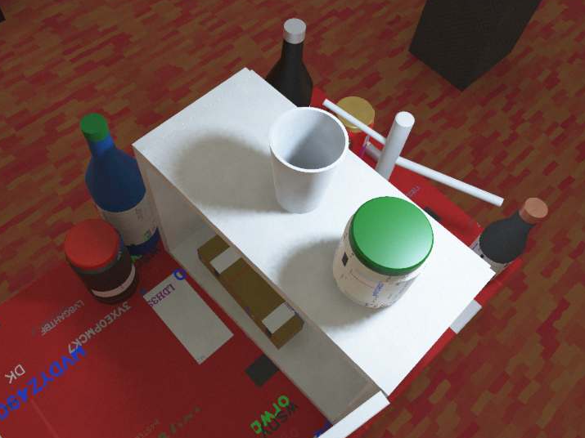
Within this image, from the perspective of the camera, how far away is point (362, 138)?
863mm

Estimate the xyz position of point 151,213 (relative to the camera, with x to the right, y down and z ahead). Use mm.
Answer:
(-214, -8, 809)

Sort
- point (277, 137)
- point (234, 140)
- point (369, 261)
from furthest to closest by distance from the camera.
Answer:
point (234, 140), point (277, 137), point (369, 261)

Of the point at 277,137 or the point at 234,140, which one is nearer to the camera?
the point at 277,137

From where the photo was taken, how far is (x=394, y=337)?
0.54 m

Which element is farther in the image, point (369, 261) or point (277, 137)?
point (277, 137)

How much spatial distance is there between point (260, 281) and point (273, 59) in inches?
56.25

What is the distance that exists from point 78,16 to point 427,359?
6.284 ft

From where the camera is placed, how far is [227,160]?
61.7 cm

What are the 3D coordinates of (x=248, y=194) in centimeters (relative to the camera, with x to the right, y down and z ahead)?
(-5.0, -2.8, 59.8)

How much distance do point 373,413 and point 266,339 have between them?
328mm

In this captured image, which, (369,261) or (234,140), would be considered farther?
(234,140)

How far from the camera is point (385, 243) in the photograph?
475 millimetres

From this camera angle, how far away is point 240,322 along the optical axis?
0.82 metres

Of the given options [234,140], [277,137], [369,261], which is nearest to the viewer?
[369,261]

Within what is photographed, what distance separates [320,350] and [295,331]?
51 mm

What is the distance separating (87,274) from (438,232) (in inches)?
17.98

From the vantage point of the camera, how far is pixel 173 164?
60.8 cm

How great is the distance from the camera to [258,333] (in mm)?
810

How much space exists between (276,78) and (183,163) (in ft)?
0.82

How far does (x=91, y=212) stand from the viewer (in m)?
1.68

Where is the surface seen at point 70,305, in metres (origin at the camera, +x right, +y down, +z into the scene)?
(-0.344, 0.134, 0.823)

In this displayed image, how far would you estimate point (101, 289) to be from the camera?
30.05 inches
